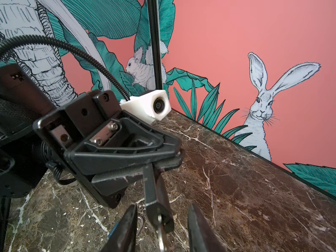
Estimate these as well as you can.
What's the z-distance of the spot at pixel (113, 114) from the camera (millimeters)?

The depth is 142mm.

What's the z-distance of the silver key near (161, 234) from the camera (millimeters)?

The depth is 78mm.

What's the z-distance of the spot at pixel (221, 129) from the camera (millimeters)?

The depth is 625mm.

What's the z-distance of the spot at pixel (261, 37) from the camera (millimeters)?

The depth is 420mm.

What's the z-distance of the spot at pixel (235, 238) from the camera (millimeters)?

The depth is 316mm.

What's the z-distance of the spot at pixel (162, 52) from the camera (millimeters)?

The depth is 751mm.

